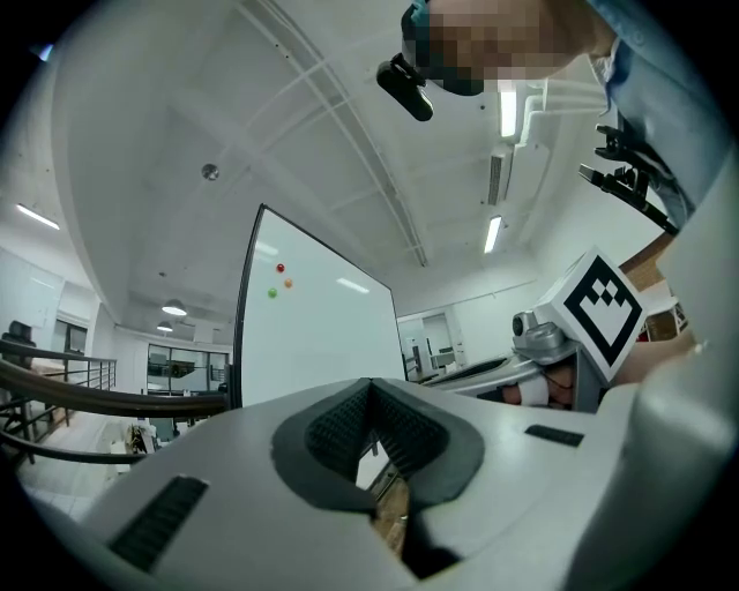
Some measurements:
Q1. Locate the whiteboard and estimate the distance from the camera (centimeters).
A1. column 311, row 336, 62 centimetres

Q2. Where along the depth axis is the spot at column 424, row 169, counting from the camera? Measure in centimeters. Just the number.
A2. 212

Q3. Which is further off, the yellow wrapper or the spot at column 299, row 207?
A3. not visible

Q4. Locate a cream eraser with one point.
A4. not in frame

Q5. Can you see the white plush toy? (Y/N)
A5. N

